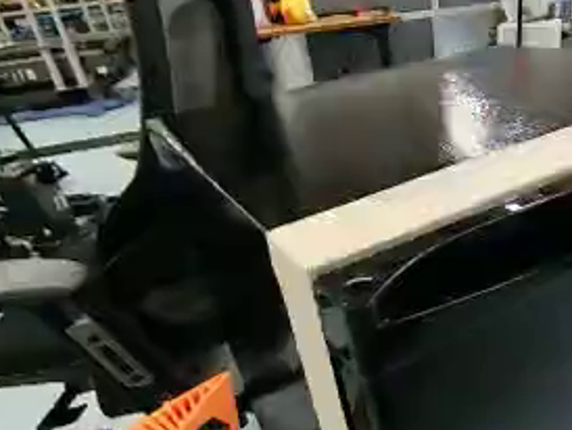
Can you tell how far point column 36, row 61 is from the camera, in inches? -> 208.3 in
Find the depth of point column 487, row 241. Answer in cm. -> 19.9 cm
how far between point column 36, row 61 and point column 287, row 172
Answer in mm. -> 5545 mm
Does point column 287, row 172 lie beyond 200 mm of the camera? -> Yes
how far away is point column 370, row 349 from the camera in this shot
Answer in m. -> 0.179 m
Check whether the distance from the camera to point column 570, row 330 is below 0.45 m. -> Yes
